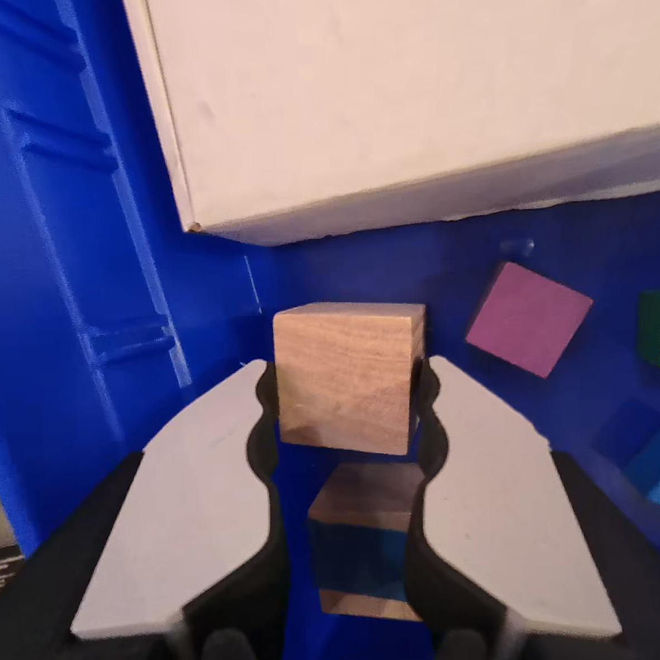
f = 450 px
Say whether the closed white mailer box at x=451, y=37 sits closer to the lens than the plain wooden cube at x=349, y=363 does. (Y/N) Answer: Y
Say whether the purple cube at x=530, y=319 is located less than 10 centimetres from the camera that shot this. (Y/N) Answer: N
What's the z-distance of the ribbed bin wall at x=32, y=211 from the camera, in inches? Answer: ~4 inches
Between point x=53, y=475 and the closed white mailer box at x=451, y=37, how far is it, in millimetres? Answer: ~118 millimetres
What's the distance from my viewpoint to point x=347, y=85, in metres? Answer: ~0.10 metres
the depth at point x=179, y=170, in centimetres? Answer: ~12 centimetres
